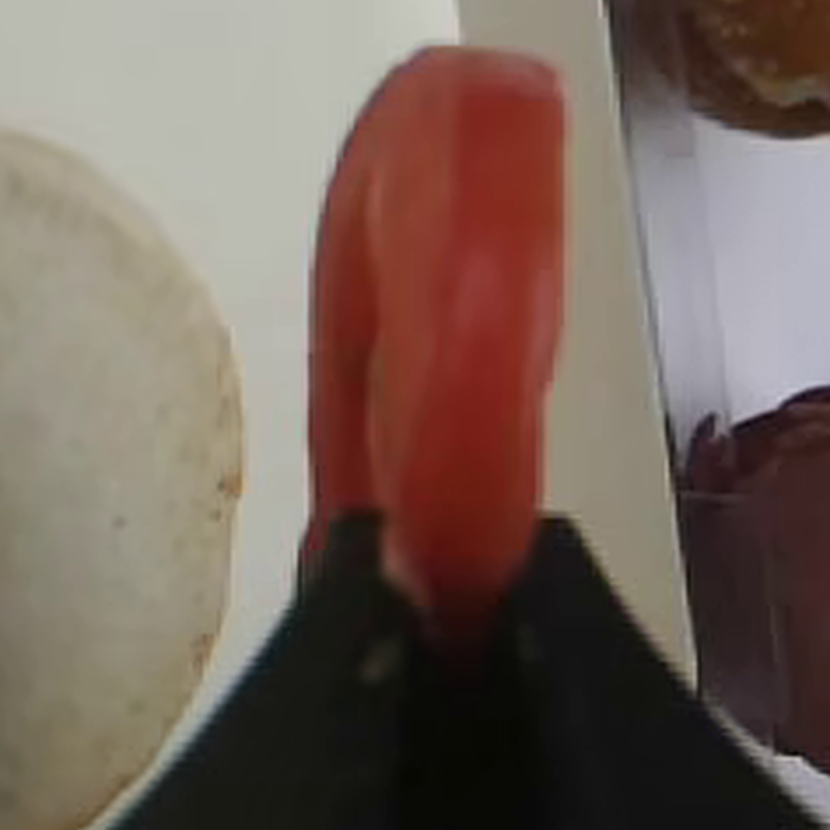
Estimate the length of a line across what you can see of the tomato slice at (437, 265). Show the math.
Physical size ≈ 3.7 cm
Opposite edges: (428, 617), (444, 50)
Size in pixels = √((444 - 428)² + (617 - 50)²) = 567 px
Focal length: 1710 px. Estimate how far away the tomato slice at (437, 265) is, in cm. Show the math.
Depth = focal length · physical size / size in pixels = 1710 · 3.7 / 567 = 11.2 cm
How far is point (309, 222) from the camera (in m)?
0.255
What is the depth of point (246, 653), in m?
0.245
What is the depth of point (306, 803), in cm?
7.9
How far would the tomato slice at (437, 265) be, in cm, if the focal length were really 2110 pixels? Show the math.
Depth = focal length · physical size / size in pixels = 2110 · 3.7 / 567 = 13.8 cm
